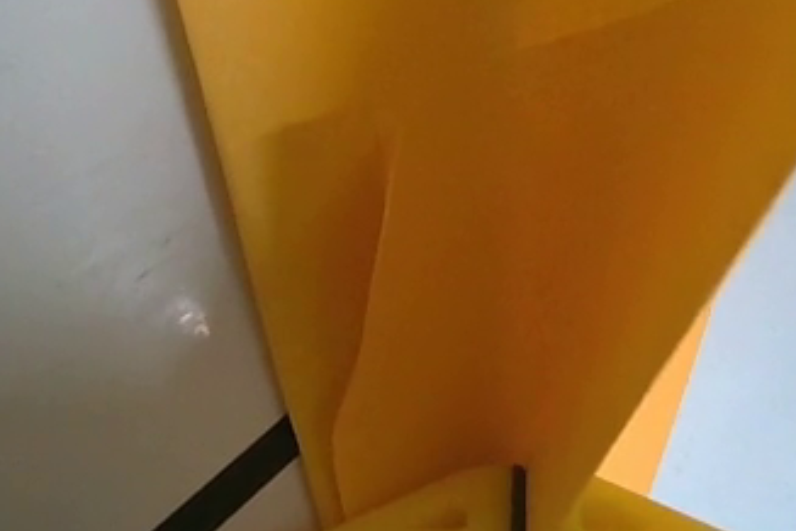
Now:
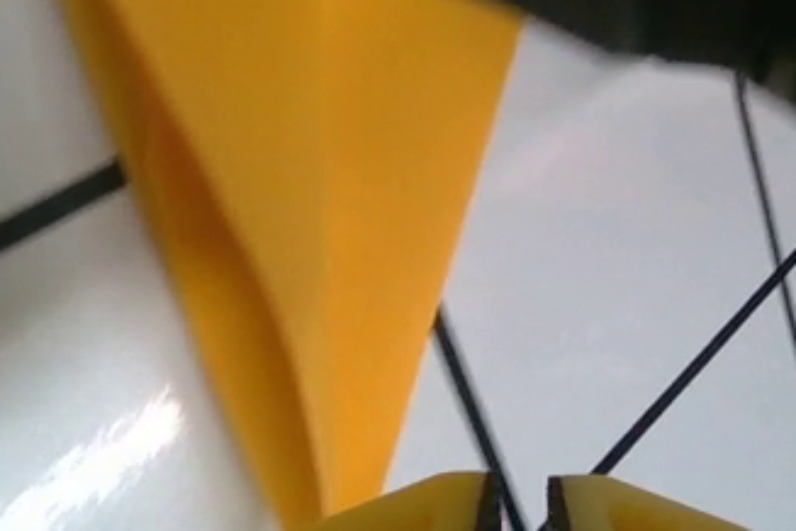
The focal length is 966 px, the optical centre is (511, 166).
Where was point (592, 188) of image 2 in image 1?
[793, 309]
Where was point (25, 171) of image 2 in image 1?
[128, 499]
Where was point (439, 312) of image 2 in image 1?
hidden
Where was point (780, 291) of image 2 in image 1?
out of view
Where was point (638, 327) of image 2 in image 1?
out of view
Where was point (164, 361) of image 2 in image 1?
out of view
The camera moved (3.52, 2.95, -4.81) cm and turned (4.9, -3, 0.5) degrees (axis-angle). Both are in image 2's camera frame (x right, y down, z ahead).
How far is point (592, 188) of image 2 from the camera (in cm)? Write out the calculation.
Same point in image 1: (793, 309)
Lens distortion: small
Without the rotation = (793, 309) rotated by (-4.9, 3, -0.5) degrees = (856, 395)
Parallax in x = 856 - 592 = 264 px
Pixels from centre = 856 - 511 = 345 px
Depth = (focal length × move right - pixels from centre × move ahead) / parallax = (966 × 3.52 - 345 × (-4.81)) / 264 = (3400.32 - (-1659.45)) / 264 = 5059.77 / 264 = 19.2 cm
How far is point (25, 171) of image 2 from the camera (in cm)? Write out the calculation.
Same point in image 1: (128, 499)
Lens distortion: small
Without the rotation = (128, 499) rotated by (-4.9, 3, -0.5) degrees = (177, 590)
Parallax in y = 590 - 171 = 419 px
Pixels from centre = 590 - 166 = 424 px
Depth = (focal length × move down - pixels from centre × move ahead) / parallax = (966 × 2.95 - 424 × (-4.81)) / 419 = (2849.7 - (-2039.44)) / 419 = 4889.14 / 419 = 11.7 cm
